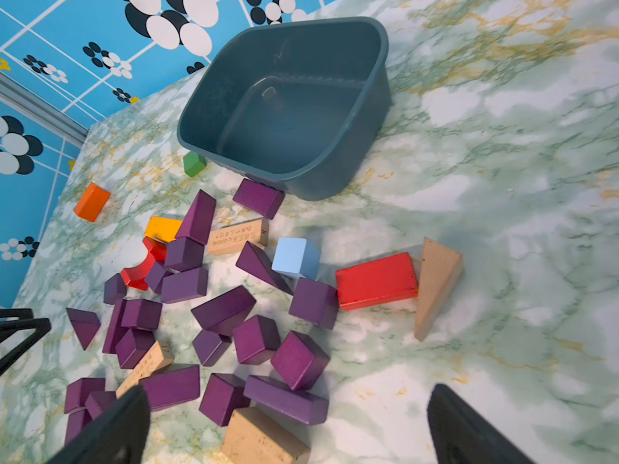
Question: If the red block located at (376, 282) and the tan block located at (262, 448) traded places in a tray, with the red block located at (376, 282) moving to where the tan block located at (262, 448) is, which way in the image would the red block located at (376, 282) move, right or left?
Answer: Left.

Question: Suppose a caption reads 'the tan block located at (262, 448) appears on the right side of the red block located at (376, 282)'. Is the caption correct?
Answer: No.

